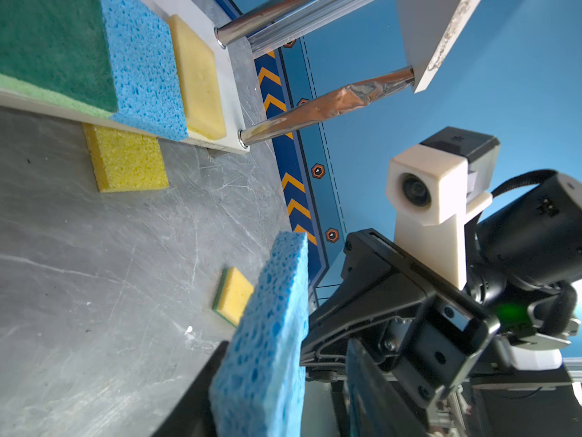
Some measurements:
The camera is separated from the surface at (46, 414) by 0.18 meters.
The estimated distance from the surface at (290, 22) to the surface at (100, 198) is 0.73 meters.
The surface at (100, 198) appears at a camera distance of 0.25 meters.
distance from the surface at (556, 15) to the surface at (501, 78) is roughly 0.15 meters
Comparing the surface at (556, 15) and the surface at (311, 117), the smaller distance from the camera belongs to the surface at (311, 117).
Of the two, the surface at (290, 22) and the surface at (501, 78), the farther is the surface at (290, 22).
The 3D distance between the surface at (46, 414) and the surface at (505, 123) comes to 0.92 meters.
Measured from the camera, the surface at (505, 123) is 0.62 meters away.
